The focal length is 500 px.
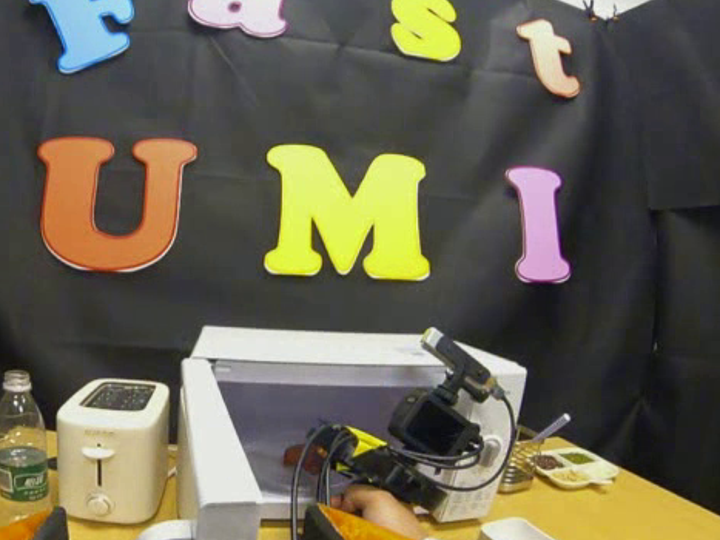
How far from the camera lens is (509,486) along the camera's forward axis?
0.67m

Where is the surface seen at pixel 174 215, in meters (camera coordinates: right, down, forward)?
(-0.337, -0.119, 0.860)

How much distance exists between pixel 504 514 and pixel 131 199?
867mm

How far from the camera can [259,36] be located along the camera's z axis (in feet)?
3.11

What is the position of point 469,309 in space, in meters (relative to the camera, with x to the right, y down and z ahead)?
(0.231, 0.087, 1.008)

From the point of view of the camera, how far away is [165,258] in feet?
2.79

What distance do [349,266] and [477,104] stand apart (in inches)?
20.88

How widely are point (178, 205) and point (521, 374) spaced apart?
672 mm

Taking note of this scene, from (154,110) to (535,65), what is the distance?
3.079 ft

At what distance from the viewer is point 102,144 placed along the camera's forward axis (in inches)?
32.25

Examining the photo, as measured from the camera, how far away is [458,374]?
0.50 m

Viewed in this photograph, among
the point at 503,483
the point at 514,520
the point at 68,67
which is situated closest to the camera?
the point at 514,520

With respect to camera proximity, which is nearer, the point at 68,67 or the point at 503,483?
the point at 503,483

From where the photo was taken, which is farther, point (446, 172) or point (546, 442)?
point (446, 172)

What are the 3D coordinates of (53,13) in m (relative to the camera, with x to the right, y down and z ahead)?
(-0.604, -0.672, 0.792)

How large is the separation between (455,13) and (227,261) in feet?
3.02

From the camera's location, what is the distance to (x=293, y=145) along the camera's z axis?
37.43 inches

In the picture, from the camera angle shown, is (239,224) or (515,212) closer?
(239,224)

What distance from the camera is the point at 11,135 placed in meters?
0.74

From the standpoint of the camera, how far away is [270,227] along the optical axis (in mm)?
922

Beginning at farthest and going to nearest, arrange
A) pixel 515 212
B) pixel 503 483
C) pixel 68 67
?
pixel 515 212 → pixel 68 67 → pixel 503 483

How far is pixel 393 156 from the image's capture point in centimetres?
101.5

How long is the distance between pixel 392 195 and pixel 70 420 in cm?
76.4
